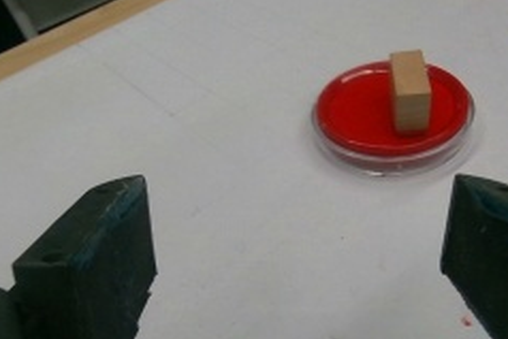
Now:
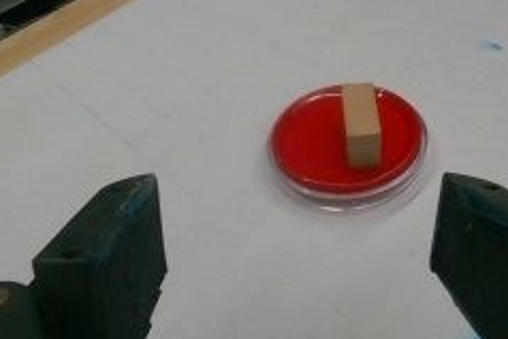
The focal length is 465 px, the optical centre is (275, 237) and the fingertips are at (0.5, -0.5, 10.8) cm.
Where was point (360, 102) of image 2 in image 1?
[409, 67]
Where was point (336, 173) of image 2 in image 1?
[382, 139]
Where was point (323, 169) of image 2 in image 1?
[369, 135]
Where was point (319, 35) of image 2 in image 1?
[363, 20]
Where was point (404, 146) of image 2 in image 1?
[451, 115]
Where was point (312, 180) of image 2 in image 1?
[358, 143]
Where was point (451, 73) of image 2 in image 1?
[496, 55]
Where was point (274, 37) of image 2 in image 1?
[318, 21]
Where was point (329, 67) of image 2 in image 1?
[373, 49]
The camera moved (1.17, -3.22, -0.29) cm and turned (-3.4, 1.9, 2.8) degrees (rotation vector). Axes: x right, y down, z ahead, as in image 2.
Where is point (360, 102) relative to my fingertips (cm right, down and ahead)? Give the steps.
In image 1: (409, 67)
Lens distortion: small
Corrected for the turn = (409, 67) rotated by (3.4, -1.9, -2.8) degrees = (386, 31)
Shift in y = 31 − 102 = -71 px
Pixels from centre = 31 − 237 = -206 px
Depth = (focal length × move down − pixels from centre × move ahead) / shift = (465 × (-3.22) − (-206) × (-0.29)) / (-71) = (-1497.3 − 59.74) / (-71) = -1557.04 / (-71) = 21.9 cm
Right of the camera = (x − centre x) × depth / focal length = (360 − 275) × 21.9 / 465 = 4.0 cm
Down from the camera = (y − centre y) × depth / focal length = (102 − 237) × 21.9 / 465 = -6.4 cm
Offset = (right, down, depth) − fingertips = (4.0, -6.4, 21.9) − (0.5, -0.5, 10.8) = (3.5, -5.9, 11.1) cm
Would closing now pinch that exact spot? no
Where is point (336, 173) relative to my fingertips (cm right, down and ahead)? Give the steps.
In image 1: (382, 139)
Lens distortion: small
Corrected for the turn = (382, 139) rotated by (3.4, -1.9, -2.8) degrees = (362, 106)
Shift in y = 106 − 173 = -67 px
Pixels from centre = 106 − 237 = -131 px
Depth = (focal length × move down − pixels from centre × move ahead) / shift = (465 × (-3.22) − (-131) × (-0.29)) / (-67) = (-1497.3 − 37.99) / (-67) = -1535.29 / (-67) = 22.9 cm
Right of the camera = (x − centre x) × depth / focal length = (336 − 275) × 22.9 / 465 = 3.0 cm
Down from the camera = (y − centre y) × depth / focal length = (173 − 237) × 22.9 / 465 = -3.2 cm
Offset = (right, down, depth) − fingertips = (3.0, -3.2, 22.9) − (0.5, -0.5, 10.8) = (2.5, -2.7, 12.1) cm
Would closing now pinch that exact spot? no
